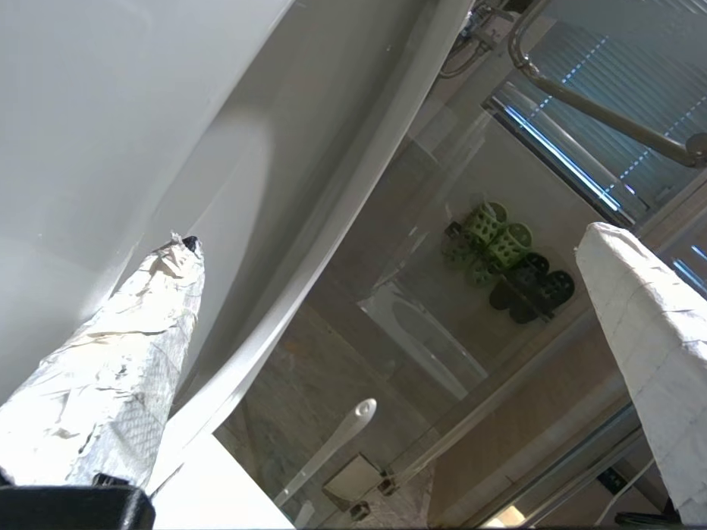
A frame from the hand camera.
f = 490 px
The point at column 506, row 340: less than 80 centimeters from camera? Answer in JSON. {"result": false}
